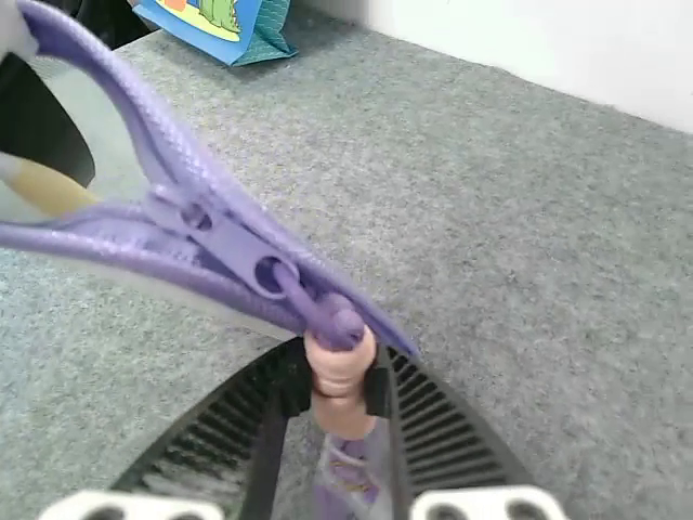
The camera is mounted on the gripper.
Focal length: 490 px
Prompt: Tell me how far into the scene the slider @ (244,255) sits, measured from the camera. I need it in centimetres. Format: JSON
Response: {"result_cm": 10.4}

Prompt: The spot at (357,339) vs the spot at (149,434): is the first one nearer the camera? Format: JSON
Response: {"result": true}

Prompt: Farther one, the spot at (589,287) or the spot at (611,471)? Format: JSON
Response: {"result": "spot at (589,287)"}

